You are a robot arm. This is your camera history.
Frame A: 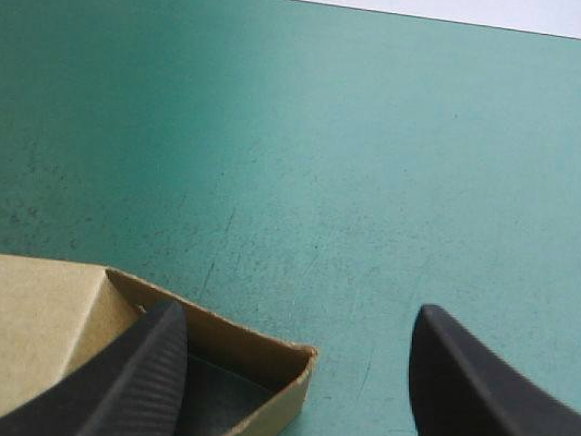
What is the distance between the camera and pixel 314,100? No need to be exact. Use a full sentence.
Relative to the camera, pixel 314,100 sits at a depth of 542 millimetres.
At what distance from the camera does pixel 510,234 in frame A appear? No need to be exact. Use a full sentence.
The estimated depth of pixel 510,234 in frame A from the camera is 474 millimetres.
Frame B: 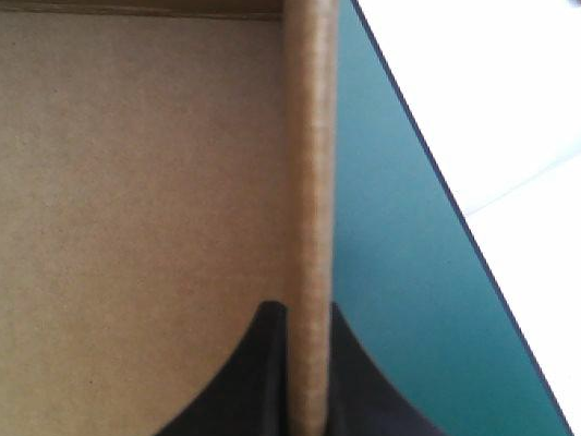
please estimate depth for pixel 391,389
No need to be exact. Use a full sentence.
From where the picture was taken, pixel 391,389 is about 86 millimetres away.
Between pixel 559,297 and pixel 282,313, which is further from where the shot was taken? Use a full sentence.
Comparing pixel 282,313 with pixel 559,297, the object at greater depth is pixel 559,297.
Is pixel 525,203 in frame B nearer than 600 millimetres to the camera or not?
yes
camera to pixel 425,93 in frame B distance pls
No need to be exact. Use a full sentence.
In camera coordinates, pixel 425,93 in frame B has a depth of 357 millimetres.
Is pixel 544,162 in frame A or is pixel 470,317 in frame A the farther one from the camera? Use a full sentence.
Given pixel 544,162 in frame A and pixel 470,317 in frame A, the farther one from the lens is pixel 544,162 in frame A.
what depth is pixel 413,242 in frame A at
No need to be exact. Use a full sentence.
The z-distance from the camera to pixel 413,242 in frame A is 469 millimetres.
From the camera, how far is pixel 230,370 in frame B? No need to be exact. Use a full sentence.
Seen from the camera, pixel 230,370 in frame B lies at a depth of 90 millimetres.
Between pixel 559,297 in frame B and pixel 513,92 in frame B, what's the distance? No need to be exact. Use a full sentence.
A string stretched from pixel 559,297 in frame B to pixel 513,92 in frame B would measure 137 millimetres.
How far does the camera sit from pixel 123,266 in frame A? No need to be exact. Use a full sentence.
In camera coordinates, pixel 123,266 in frame A has a depth of 451 millimetres.
